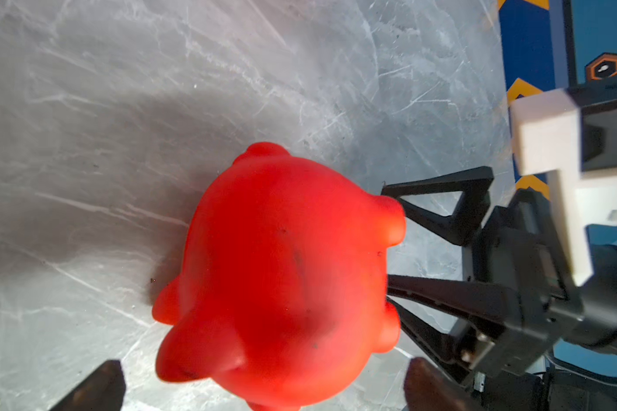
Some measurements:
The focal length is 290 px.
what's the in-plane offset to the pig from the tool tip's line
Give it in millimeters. I'd say 4 mm right and 24 mm up.
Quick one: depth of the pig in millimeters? 100 mm.
